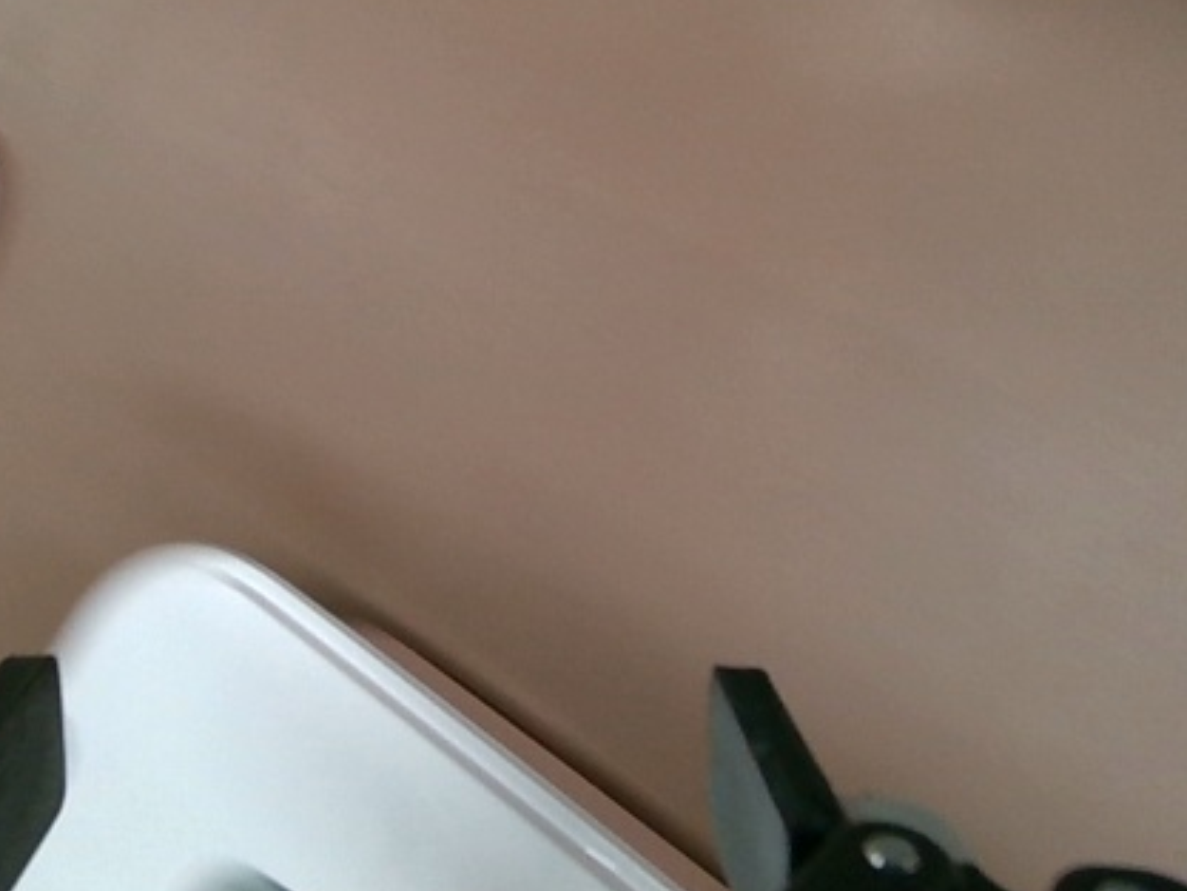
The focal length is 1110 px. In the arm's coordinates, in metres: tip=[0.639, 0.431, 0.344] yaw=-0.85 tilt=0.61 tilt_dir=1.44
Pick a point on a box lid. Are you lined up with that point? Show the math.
Box lid: pixel (323, 801)
Where the gripper would land, going straight down: (786, 671)
Gap right in the image ≈ -0.138 m
Gap up in the image ≈ -0.040 m
Image right, in the arm's axes = (cos(yaw), sin(yaw)) = (cos(-0.85), sin(-0.85)) = (0.660, -0.751)
Image up, in the arm's axes = (-sin(yaw), cos(yaw)) = (0.751, 0.660)
Move = gap right · image right + gap up · image up = -0.138 · (0.660, -0.751) + (-0.040) · (0.751, 0.660) = (-0.121, 0.077) m
Target = tip + move = (0.639, 0.431) + (-0.121, 0.077) = (0.518, 0.508) m
Length of the move = √((-0.121)² + 0.077²) = 0.143 m
Lined up (within 0.02 m)? 0.143 ≥ 0.02, so no
